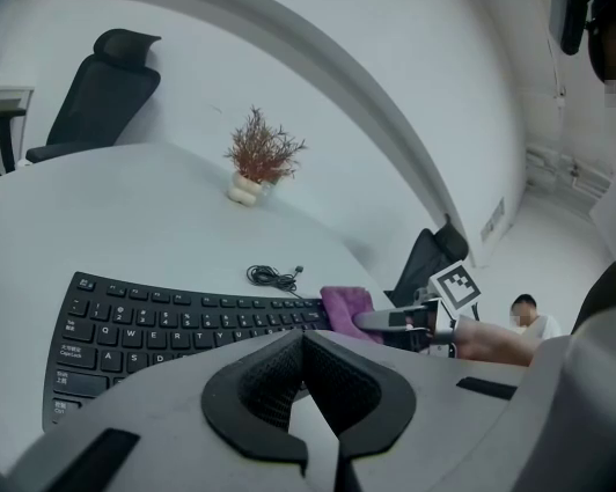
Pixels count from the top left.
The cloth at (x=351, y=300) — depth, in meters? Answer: about 0.27 m
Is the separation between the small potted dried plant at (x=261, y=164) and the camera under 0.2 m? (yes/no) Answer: no
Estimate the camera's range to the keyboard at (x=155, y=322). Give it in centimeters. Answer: about 11 cm
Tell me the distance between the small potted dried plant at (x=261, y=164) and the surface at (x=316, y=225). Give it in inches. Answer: about 20 in
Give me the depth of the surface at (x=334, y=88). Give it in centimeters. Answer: about 67 cm
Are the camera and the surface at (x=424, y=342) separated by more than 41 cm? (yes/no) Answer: no
